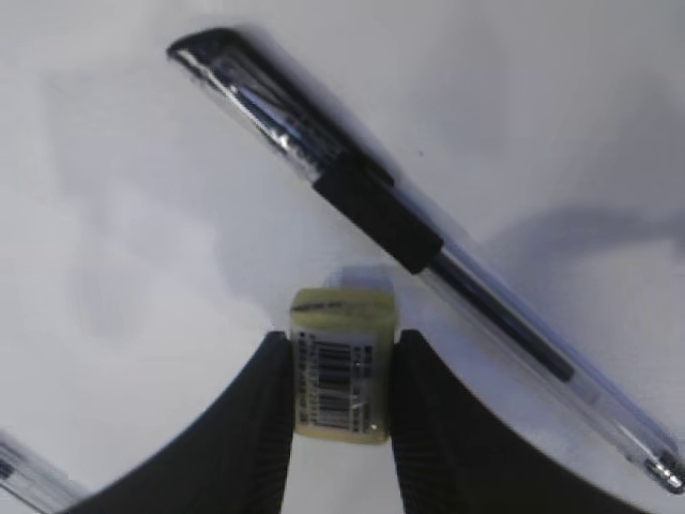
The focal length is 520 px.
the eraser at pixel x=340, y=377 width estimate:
19 mm
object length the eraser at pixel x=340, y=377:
33 mm
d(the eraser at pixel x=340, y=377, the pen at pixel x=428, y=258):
32 mm
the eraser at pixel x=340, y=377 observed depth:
107 mm
